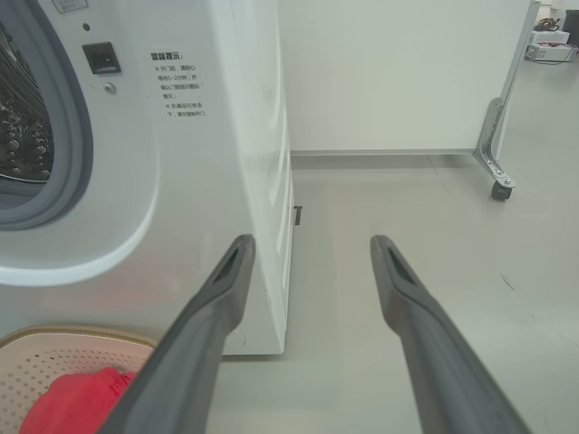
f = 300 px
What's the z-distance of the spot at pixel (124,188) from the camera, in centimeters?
28.4 cm.
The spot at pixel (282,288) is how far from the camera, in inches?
18.7 in.
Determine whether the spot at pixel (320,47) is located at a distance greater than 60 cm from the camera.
Yes.
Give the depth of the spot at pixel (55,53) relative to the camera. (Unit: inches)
8.2 in.
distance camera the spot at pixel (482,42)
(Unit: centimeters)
66.5 cm.
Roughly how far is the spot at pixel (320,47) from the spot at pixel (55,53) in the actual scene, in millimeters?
628 mm.
